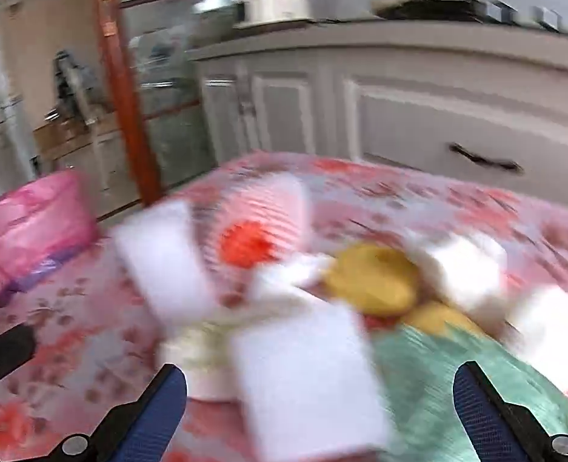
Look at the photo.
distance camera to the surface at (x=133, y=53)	131cm
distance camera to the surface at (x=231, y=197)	31cm
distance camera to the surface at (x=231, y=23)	150cm
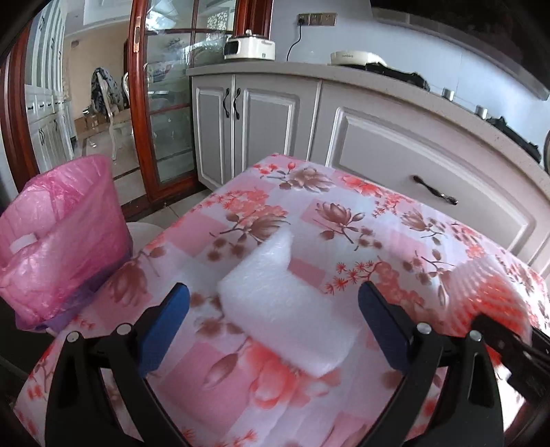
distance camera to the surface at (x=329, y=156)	57cm
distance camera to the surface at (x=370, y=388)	11cm
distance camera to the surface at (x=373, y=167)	49cm
